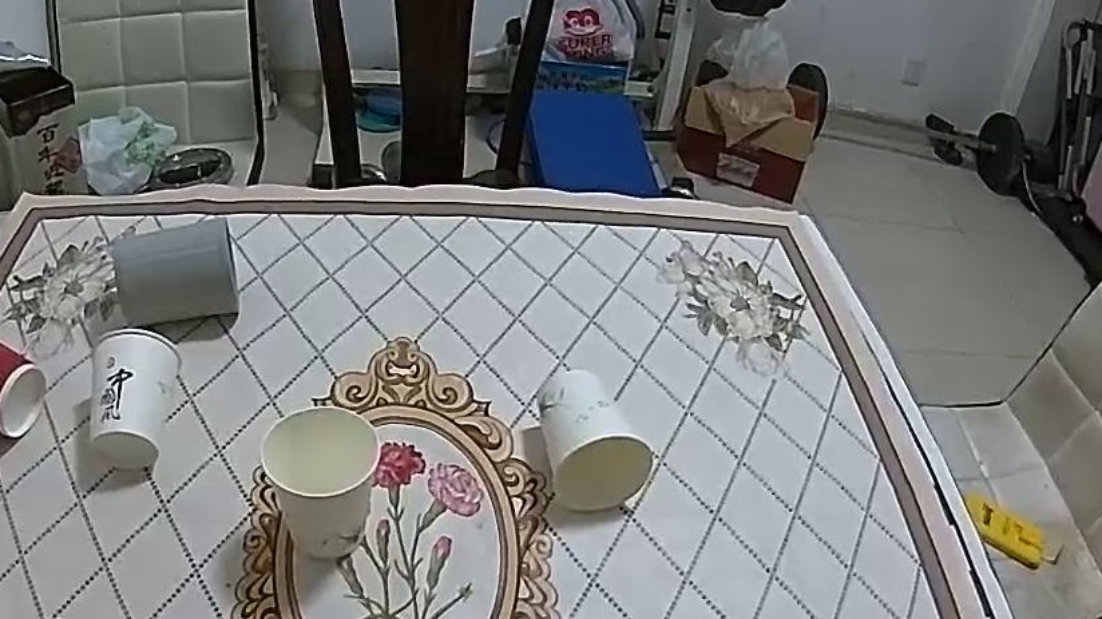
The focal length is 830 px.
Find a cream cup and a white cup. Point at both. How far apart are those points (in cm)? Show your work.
Cream cup: pixel (324, 481), depth ≈ 50.0 cm
White cup: pixel (591, 441), depth ≈ 55.2 cm
Gap in the image plane ≈ 17.4 cm
Depth gap = 55.2 − 50.0 = 5.2 cm
Total distance = √(gap in the image plane² + depth gap²) = √(17.4² + 5.2²) = 18.2 cm
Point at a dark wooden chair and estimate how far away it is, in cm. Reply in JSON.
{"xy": [433, 23], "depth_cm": 132.1}
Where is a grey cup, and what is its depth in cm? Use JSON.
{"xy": [173, 273], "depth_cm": 66.3}
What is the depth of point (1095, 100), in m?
2.165
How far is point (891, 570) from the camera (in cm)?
56.2
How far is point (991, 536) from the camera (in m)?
0.940
